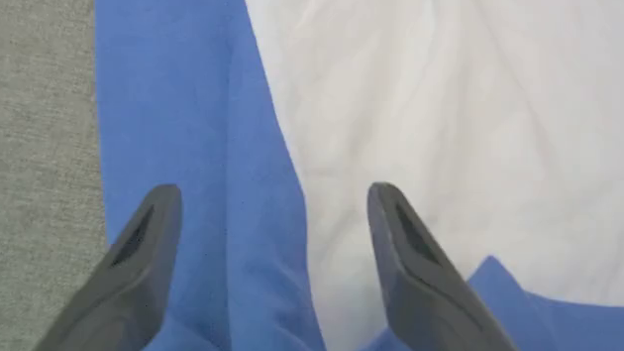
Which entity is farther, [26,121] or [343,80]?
[343,80]

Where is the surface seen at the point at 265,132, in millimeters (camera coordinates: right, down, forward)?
(-16, -14, 164)

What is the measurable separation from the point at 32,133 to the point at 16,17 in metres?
0.051

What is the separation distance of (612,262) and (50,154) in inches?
8.22

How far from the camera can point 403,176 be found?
0.179 meters

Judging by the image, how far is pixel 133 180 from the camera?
0.493ft

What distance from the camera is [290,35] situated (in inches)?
7.32

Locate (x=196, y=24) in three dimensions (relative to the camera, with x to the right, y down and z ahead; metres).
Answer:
(-0.044, -0.057, 0.180)

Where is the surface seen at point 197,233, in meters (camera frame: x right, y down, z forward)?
(-0.035, 0.017, 0.149)

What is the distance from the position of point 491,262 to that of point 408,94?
70 mm

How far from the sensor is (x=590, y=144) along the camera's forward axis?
0.220 metres

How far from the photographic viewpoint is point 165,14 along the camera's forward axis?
0.589ft

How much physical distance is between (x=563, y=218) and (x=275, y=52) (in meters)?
0.130

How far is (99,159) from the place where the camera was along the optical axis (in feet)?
0.511

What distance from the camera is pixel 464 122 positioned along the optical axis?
0.202 meters

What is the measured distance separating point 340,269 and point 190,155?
61mm

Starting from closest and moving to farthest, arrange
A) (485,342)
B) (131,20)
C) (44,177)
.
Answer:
(485,342)
(44,177)
(131,20)

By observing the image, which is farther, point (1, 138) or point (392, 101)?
point (392, 101)

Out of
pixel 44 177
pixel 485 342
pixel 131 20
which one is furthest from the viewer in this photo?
pixel 131 20

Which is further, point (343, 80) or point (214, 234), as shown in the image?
point (343, 80)

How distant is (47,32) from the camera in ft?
0.558

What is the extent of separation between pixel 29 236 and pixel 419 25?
0.172 meters

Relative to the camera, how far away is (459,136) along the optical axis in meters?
0.198
